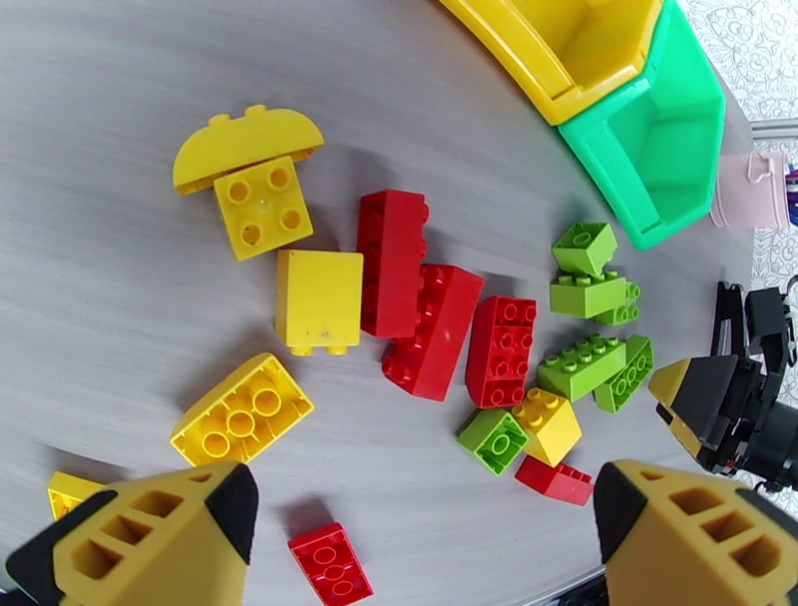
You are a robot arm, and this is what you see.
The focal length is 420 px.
Q: How far left or right of the fingertips is the small red brick @ (328, 563)?
A: Measured sideways from the fingers, the position of the small red brick @ (328, 563) is 4.8 cm to the left.
Q: How far left or right of the fingertips is the yellow brick @ (241, 410)?
A: Measured sideways from the fingers, the position of the yellow brick @ (241, 410) is 7.5 cm to the left.
Q: Robot self-check: advance 8 cm in gripper direction; still short of the small red brick @ (328, 563)? (yes/no)
A: no
Q: Per the end effector's camera, does it need to go up or down to point at the small red brick @ (328, 563)?
A: From the wrist cam's viewpoint, getting the tool on the small red brick @ (328, 563) means going down.
